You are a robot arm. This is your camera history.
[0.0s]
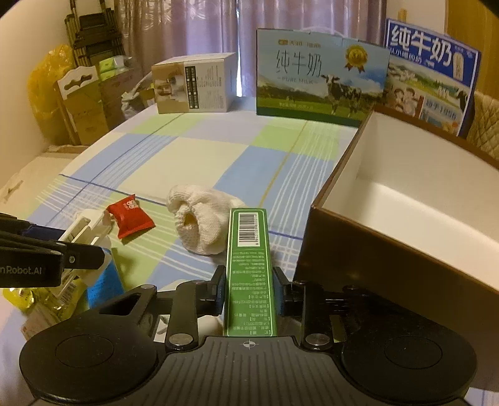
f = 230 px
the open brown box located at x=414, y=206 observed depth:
276 mm
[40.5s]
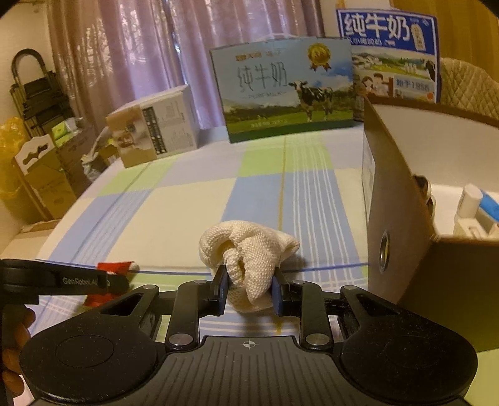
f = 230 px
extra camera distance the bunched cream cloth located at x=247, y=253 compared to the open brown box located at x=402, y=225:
33 mm
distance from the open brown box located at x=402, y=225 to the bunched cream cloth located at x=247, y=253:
83 mm
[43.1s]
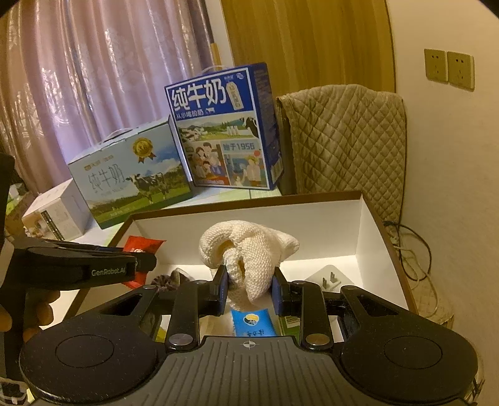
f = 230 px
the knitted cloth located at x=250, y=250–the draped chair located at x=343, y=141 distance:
572 mm
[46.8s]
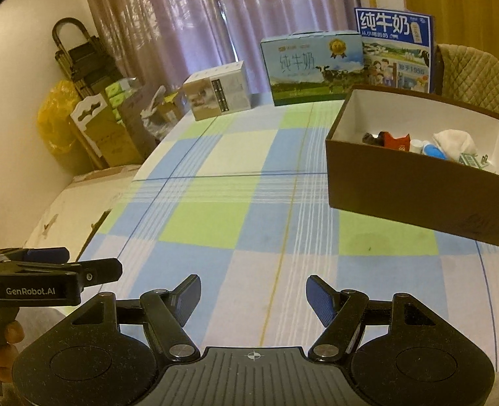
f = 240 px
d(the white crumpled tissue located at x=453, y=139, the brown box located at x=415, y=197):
213 mm
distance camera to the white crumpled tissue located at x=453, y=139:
335 mm
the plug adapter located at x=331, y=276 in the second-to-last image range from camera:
274 mm
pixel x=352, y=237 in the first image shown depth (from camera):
97 mm
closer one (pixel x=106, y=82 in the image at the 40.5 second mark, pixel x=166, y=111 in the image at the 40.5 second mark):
pixel x=166, y=111 in the image at the 40.5 second mark
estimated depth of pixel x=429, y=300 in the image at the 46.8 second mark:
218 mm
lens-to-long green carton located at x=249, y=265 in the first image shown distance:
138 mm
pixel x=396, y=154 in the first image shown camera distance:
267 mm
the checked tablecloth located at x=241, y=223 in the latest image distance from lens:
391 mm
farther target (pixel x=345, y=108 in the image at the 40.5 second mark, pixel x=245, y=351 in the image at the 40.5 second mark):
pixel x=345, y=108 in the image at the 40.5 second mark
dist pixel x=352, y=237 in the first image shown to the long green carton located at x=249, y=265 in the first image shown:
64 mm
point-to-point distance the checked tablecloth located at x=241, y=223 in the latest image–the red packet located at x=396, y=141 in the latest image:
321 mm
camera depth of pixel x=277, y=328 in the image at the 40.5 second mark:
164 mm
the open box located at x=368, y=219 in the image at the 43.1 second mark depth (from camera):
258 mm
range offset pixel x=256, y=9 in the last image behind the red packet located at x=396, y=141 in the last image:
813 mm
